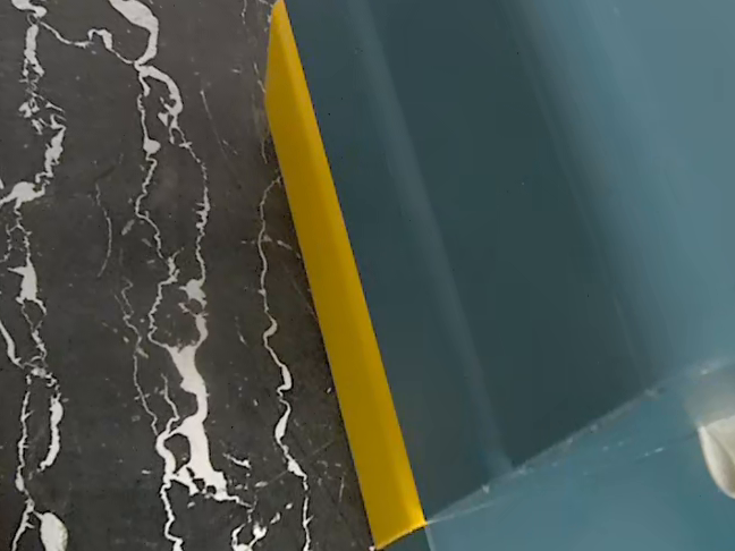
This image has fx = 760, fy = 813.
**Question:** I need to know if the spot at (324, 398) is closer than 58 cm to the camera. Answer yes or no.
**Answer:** Yes

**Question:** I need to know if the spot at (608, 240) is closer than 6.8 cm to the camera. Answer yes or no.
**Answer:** No

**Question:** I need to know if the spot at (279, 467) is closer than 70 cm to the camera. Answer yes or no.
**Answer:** Yes

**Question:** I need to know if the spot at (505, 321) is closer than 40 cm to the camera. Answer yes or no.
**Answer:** Yes

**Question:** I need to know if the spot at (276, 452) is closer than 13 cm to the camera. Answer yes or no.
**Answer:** No

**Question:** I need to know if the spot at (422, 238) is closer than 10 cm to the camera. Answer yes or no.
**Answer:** No

